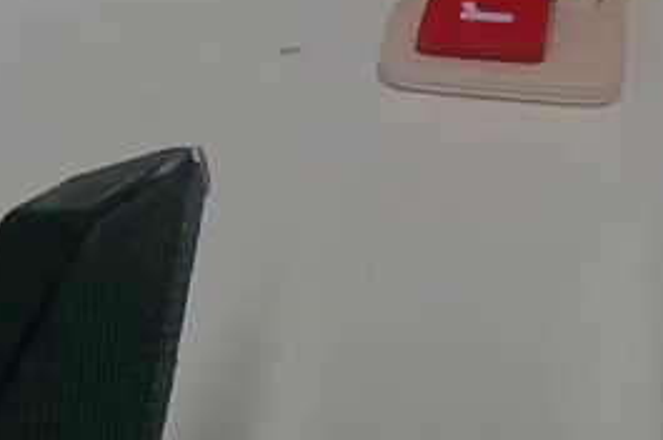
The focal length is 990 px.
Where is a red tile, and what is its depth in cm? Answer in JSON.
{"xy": [486, 18], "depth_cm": 26.2}
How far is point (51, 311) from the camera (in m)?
0.068
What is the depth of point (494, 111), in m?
0.244
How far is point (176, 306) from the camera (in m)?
0.094
